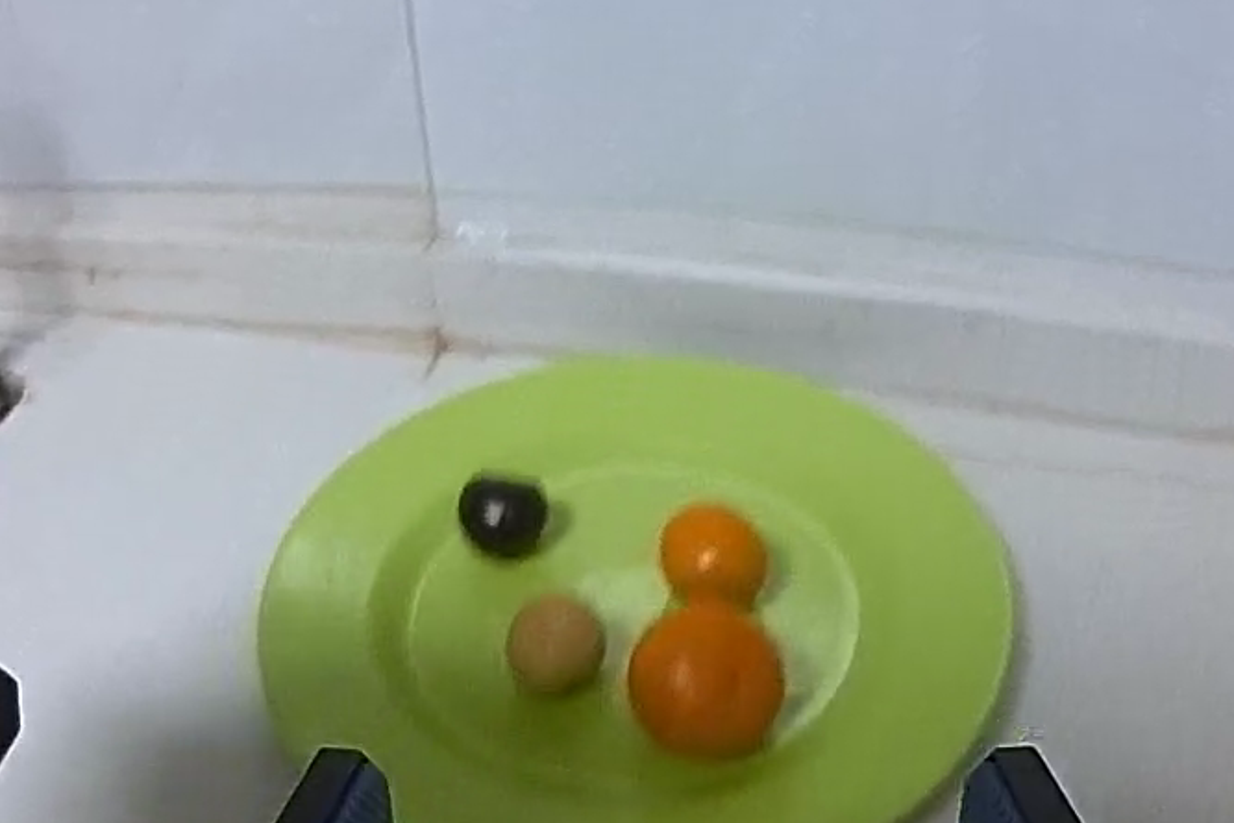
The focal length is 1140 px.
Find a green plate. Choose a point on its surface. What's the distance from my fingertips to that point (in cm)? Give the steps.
Where the fingertips would meet: at (683, 771), depth ≈ 12.9 cm
Green plate: at (385, 611), depth ≈ 33.0 cm
Ahead = object depth − fingertip depth = 33.0 − 12.9 = 20.1 cm
Right of the fingertips ≈ -8.7 cm
Down from the fingertips ≈ 0.9 cm
Straight-line distance = √(ahead² + right² + down²) = √(20.1² + (-8.7)² + 0.9²) = 21.9 cm
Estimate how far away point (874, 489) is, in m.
0.361
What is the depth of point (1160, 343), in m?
0.385
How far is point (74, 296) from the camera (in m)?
0.499
